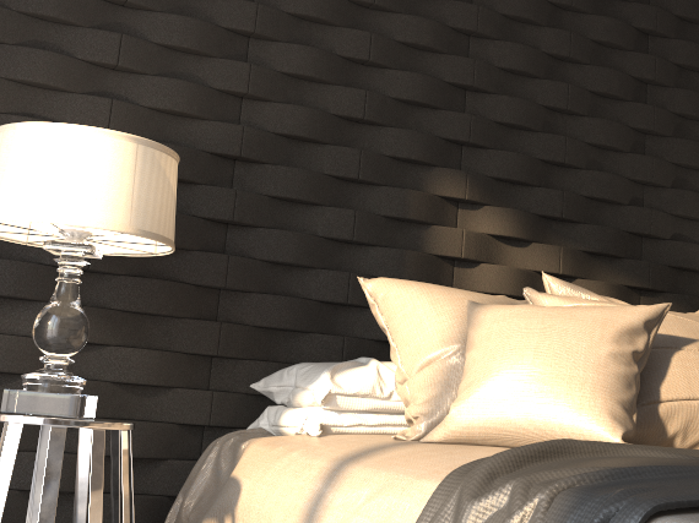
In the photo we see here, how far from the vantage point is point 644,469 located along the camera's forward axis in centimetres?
170

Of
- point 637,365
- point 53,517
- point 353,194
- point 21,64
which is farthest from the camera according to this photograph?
point 353,194

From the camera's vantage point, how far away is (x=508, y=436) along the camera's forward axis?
2.45 m

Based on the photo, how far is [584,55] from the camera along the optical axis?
3.89 m

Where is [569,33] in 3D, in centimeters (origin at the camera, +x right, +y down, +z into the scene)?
(80, -83, 385)

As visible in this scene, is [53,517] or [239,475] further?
[239,475]

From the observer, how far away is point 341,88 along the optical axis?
3.45 metres

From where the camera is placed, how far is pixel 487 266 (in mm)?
3630

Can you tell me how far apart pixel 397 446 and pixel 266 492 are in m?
0.33

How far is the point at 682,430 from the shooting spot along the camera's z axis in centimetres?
258

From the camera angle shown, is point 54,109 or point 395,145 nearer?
point 54,109

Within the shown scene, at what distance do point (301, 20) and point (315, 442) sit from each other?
142cm

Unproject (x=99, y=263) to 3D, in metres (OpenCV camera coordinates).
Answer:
(-0.70, 0.00, 3.07)

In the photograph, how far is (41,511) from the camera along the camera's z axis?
7.56ft

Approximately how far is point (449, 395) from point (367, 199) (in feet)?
3.21

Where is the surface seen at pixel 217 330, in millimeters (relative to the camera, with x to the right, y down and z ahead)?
(-383, 197, 3194)

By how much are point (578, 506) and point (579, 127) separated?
248cm

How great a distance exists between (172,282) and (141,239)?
0.40 m

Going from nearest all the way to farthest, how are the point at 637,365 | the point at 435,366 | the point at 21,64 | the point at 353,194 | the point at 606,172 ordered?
the point at 637,365 → the point at 435,366 → the point at 21,64 → the point at 353,194 → the point at 606,172

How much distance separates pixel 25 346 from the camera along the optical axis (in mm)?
2970

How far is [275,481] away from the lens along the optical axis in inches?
101

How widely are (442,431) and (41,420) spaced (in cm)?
88

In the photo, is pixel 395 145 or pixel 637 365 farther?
pixel 395 145
